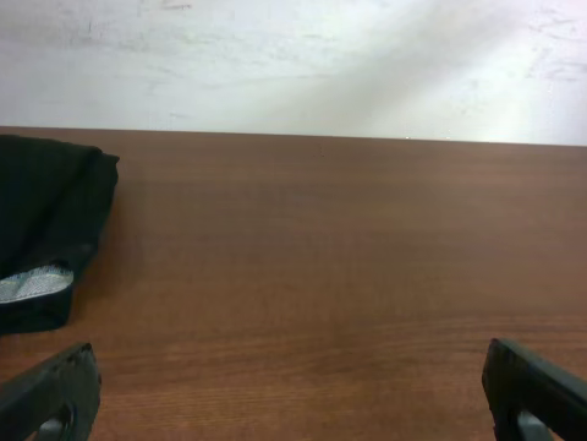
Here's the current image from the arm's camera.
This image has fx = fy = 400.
Is the black garment at pixel (6, 195) left or right of the robot hand? -> Left.
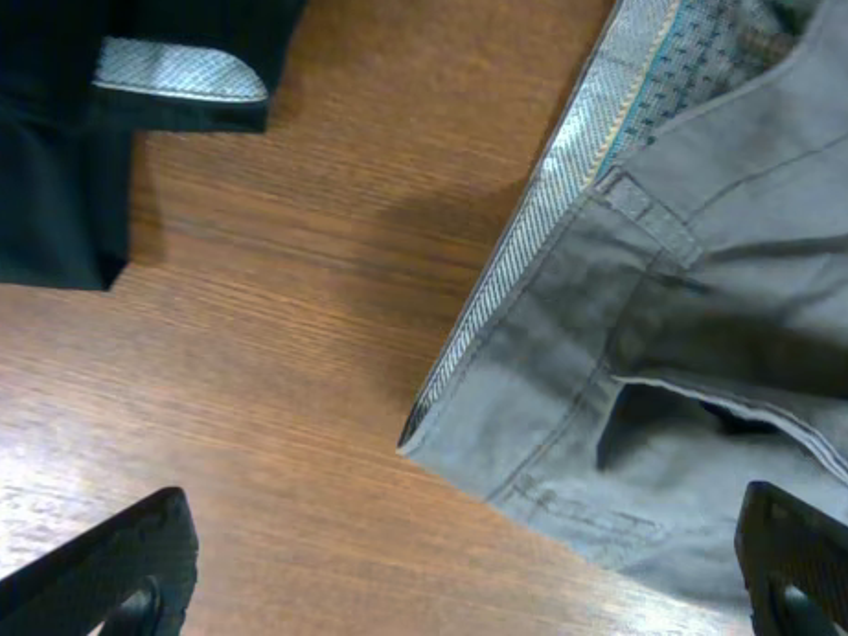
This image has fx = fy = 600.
Is the grey shorts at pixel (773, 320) left or right of the robot hand? -> Right.
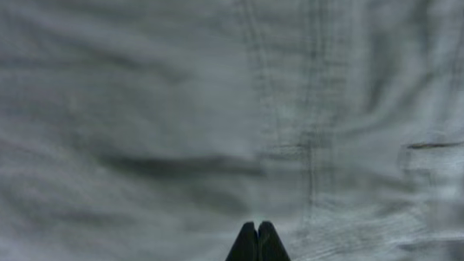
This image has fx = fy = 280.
Is the cloth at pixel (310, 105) left or right of the robot hand? -> Right.
